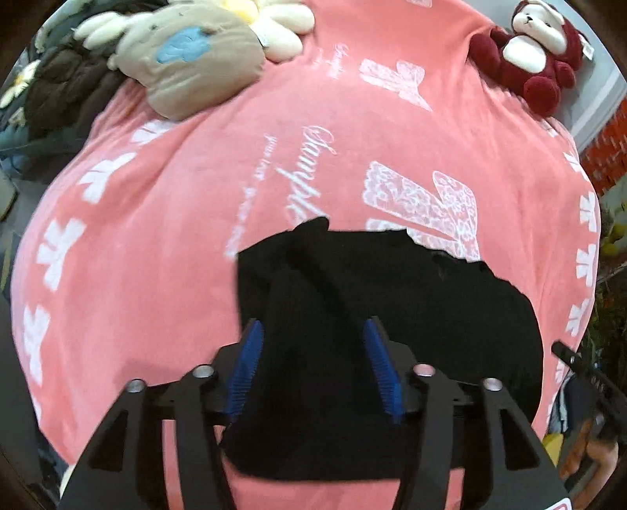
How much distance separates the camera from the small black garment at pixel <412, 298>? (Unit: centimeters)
19.0 cm
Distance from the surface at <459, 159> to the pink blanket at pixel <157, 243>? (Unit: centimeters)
54.0 cm
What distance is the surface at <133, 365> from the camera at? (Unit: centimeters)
17.3 cm
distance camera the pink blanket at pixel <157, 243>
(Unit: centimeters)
23.0 cm
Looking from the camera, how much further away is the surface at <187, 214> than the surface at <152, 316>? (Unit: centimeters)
5.1 cm
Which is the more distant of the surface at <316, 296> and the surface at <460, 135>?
the surface at <460, 135>
